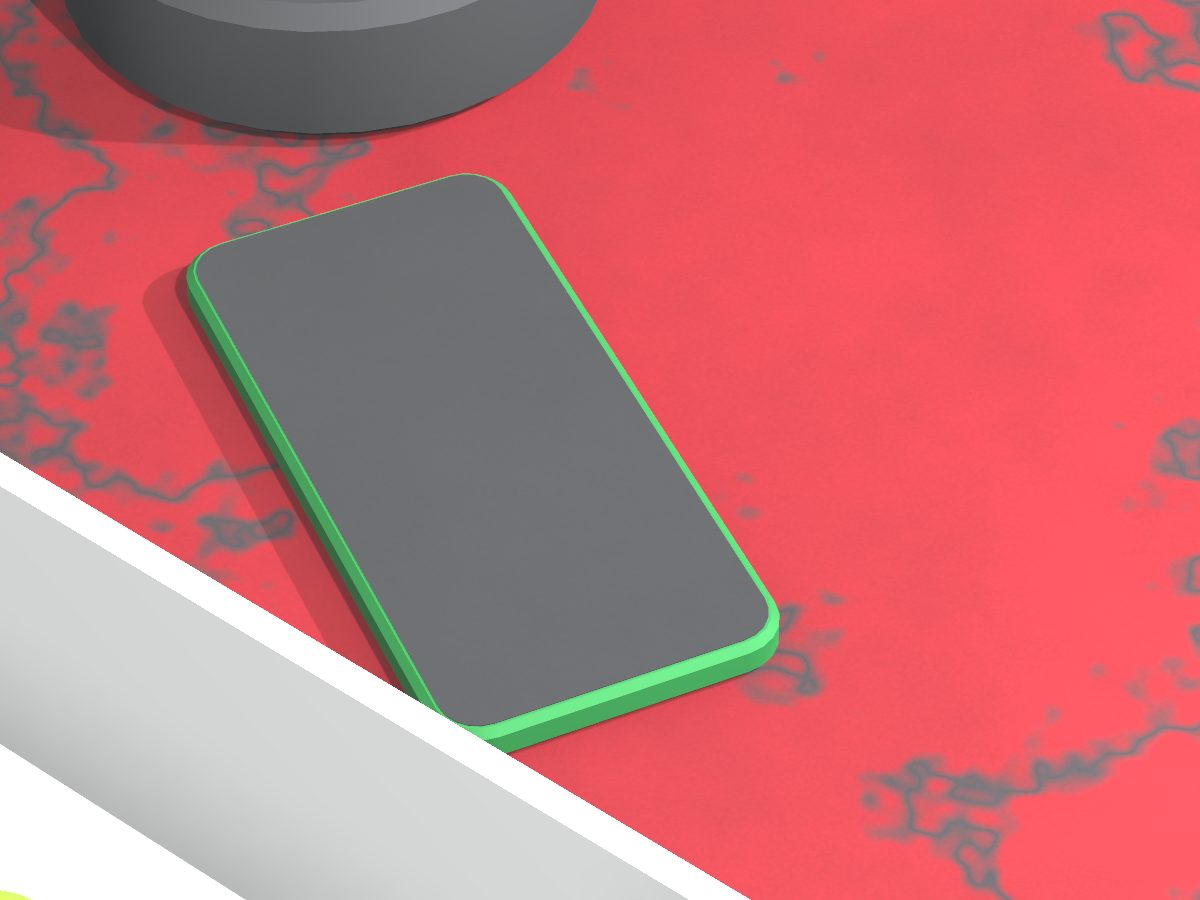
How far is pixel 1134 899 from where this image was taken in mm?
780

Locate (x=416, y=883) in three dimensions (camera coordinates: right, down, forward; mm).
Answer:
(-30, 71, 733)

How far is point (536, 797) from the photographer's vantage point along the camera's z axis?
697mm

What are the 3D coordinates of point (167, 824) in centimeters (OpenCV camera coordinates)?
(-7.5, 6.5, 77.7)

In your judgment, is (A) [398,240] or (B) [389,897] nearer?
(B) [389,897]

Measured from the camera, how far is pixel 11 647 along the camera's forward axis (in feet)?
2.546

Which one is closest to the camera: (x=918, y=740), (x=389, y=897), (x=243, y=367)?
(x=389, y=897)

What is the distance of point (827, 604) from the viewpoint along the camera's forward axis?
82.9cm

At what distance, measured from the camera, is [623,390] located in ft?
2.814

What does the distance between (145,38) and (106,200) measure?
0.115 ft

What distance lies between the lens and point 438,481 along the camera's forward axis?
2.757ft

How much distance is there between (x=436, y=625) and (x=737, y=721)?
58 millimetres

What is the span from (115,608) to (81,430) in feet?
0.403

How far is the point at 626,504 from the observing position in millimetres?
836

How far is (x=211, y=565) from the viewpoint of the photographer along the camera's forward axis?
836mm

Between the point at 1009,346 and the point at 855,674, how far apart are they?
0.305 feet

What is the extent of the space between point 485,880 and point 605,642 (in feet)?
0.332

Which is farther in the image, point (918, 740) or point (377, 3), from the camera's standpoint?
point (377, 3)

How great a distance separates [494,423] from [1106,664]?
4.94 inches

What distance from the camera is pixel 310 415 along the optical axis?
853 millimetres

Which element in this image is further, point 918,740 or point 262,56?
point 262,56

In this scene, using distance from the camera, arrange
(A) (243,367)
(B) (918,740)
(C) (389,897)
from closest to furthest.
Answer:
1. (C) (389,897)
2. (B) (918,740)
3. (A) (243,367)

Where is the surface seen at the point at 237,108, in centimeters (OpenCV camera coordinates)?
(-7.4, -7.0, 91.6)
